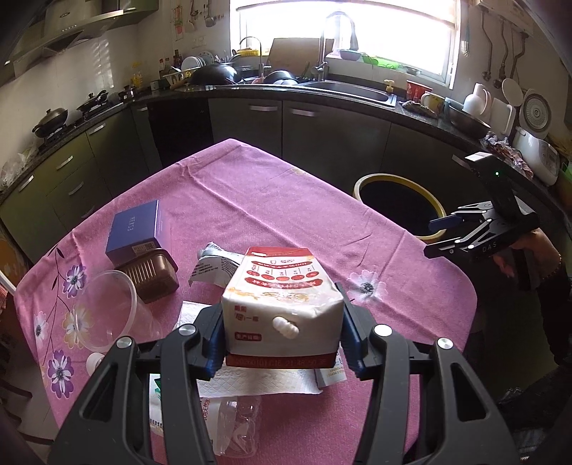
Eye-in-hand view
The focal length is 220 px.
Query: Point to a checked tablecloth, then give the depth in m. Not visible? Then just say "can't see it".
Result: can't see it
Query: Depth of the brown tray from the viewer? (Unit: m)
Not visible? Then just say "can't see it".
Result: Roughly 0.185 m.
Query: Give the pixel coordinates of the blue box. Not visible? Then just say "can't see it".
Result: (134, 229)
